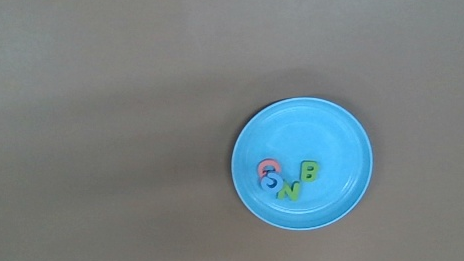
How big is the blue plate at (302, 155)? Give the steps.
Real span ≈ 19.6 cm
Edge pixels: (232, 163), (372, 163)
Span in pixels = 372 − 232 = 140 px
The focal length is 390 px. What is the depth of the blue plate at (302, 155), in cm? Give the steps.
Depth = focal length × real span ÷ span in pixels = 390 × 19.6 ÷ 140 = 54.6 cm
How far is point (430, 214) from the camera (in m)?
0.59
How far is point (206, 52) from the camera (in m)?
0.52
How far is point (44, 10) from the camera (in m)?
0.51
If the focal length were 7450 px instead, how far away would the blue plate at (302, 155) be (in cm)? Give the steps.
Depth = focal length × real span ÷ span in pixels = 7450 × 19.6 ÷ 140 = 1043.0 cm
